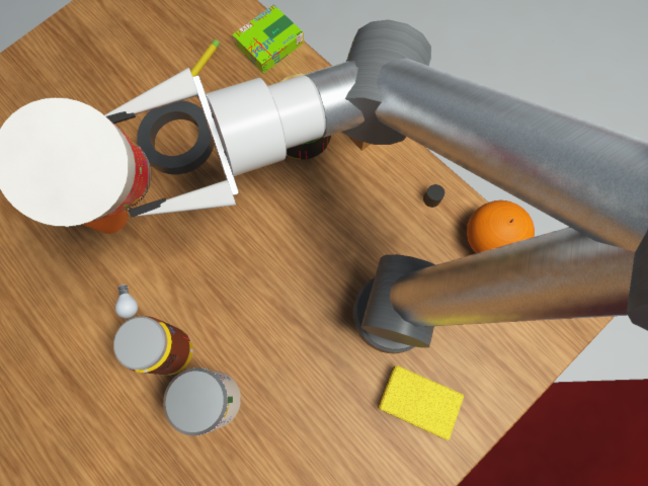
Question: From the camera's point of view, which is nearer: the bottle at (68, 163) or the marker at (205, 58)?
Answer: The bottle

Question: What depth does the camera see the cap at (433, 195) at?
Answer: Roughly 71.2 centimeters

Question: By how much does the camera's distance to point (475, 222) exceed its distance to point (496, 271)?
Answer: Roughly 29.2 centimeters

Question: Along the viewing direction, how far away is point (347, 312)?
Answer: Roughly 69.1 centimeters

Question: I need to know which is nearer the camera, point (372, 316) or point (383, 36).
Answer: Point (383, 36)

